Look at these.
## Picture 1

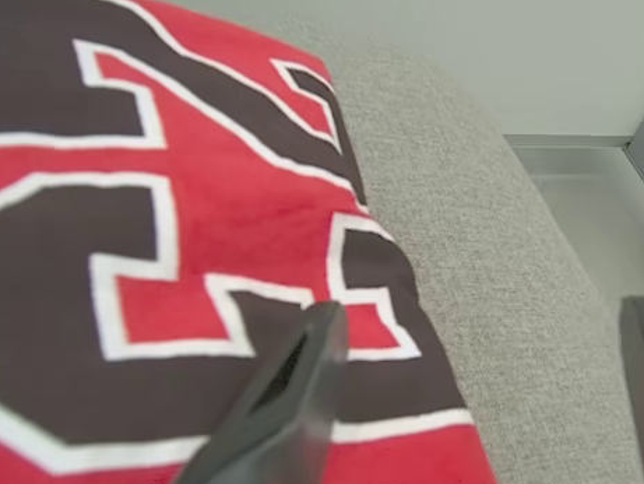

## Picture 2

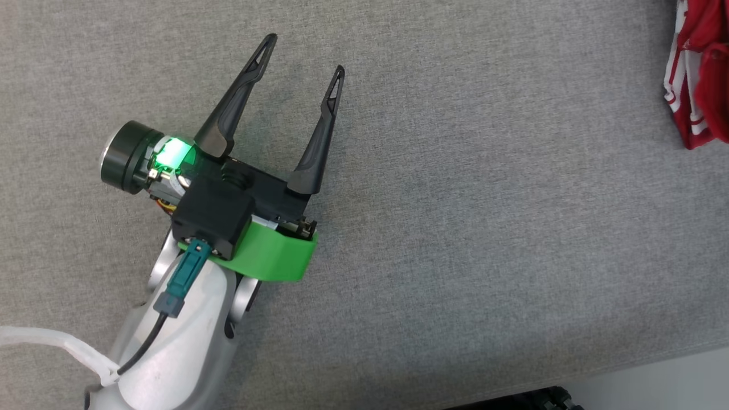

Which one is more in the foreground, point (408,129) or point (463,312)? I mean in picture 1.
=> Point (463,312)
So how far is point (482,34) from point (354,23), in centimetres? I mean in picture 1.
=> 13.0cm
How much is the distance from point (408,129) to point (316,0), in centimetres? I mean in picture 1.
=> 34.3cm
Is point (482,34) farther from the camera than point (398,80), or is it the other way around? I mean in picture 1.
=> Point (482,34)
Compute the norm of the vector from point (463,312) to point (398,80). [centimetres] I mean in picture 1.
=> 14.4cm
